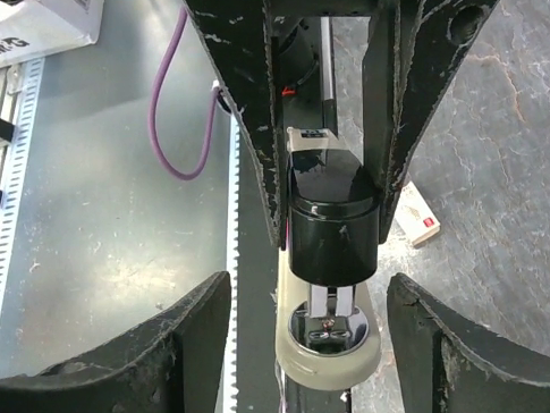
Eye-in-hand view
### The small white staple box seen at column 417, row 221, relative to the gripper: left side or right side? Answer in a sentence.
The lateral correction needed for the small white staple box seen at column 417, row 221 is to the right.

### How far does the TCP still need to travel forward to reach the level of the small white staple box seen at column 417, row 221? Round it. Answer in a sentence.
In the pointing direction, the distance still to close between the jaws and the small white staple box seen at column 417, row 221 is 7 inches.

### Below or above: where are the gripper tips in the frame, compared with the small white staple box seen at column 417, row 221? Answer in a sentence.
The gripper tips appear below the small white staple box seen at column 417, row 221 in the frame.

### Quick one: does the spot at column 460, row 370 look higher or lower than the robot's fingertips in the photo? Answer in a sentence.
The spot at column 460, row 370 is lower in the photo.

